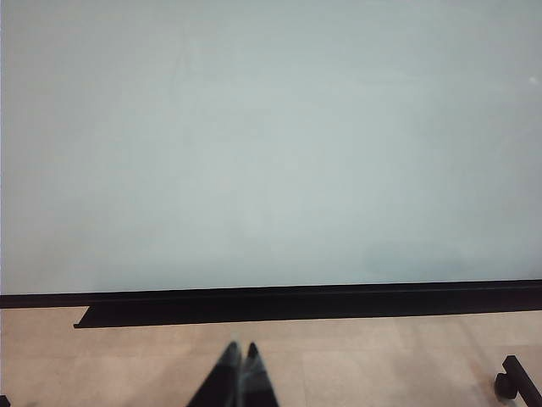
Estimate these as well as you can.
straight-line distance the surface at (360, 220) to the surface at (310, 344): 20.1 cm.
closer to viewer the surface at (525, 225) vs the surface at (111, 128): The surface at (111, 128).
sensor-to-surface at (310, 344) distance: 55.7 cm.
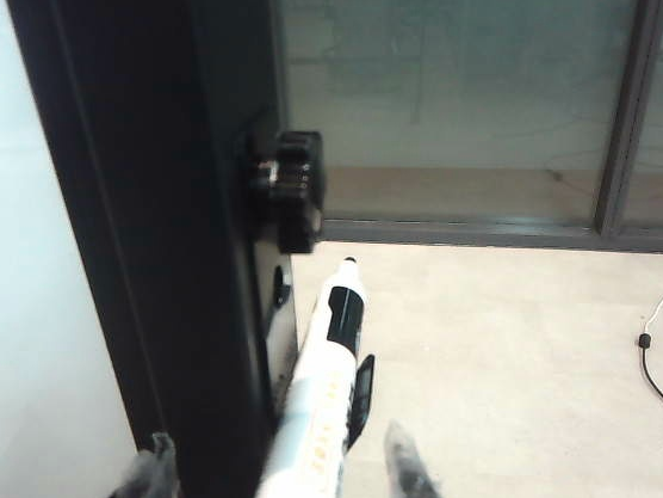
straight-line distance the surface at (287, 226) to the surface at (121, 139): 3.0 cm.
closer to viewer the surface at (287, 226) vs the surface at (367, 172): The surface at (287, 226).
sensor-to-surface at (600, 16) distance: 145.3 cm.
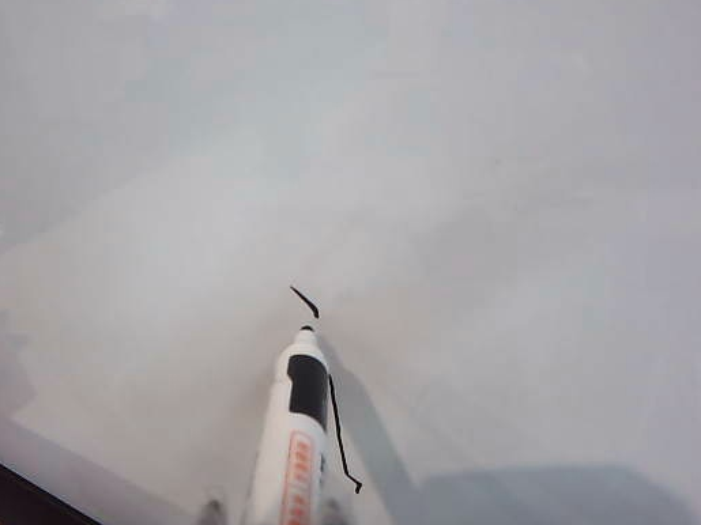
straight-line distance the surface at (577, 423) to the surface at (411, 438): 5.8 cm.
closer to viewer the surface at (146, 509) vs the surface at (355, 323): The surface at (355, 323).
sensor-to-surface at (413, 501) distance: 22.1 cm.
